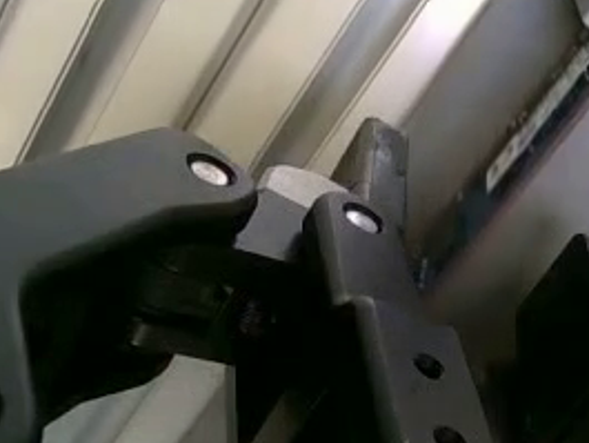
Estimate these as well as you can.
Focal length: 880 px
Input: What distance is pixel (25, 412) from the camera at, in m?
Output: 0.067 metres.
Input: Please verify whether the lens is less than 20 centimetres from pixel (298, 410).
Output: Yes.
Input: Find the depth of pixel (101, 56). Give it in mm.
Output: 176 millimetres.
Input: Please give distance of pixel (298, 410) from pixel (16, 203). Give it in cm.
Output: 3.8 centimetres.
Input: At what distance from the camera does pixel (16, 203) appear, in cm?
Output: 8.9 centimetres.
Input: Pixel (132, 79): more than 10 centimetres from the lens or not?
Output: Yes.
